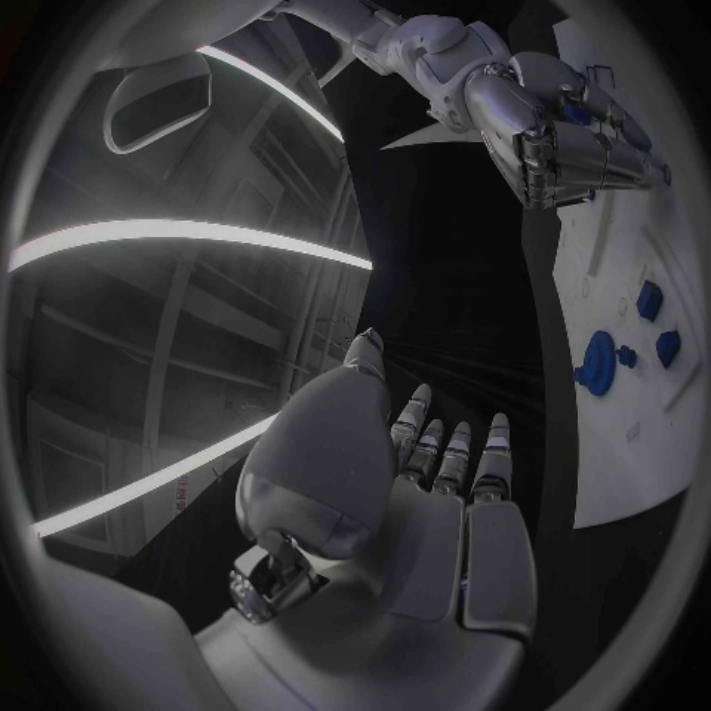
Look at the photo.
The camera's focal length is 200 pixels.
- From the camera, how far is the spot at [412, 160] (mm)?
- Roughly 981 mm
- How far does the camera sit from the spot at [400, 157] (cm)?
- Roughly 100 cm
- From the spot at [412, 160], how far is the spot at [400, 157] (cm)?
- Roughly 8 cm
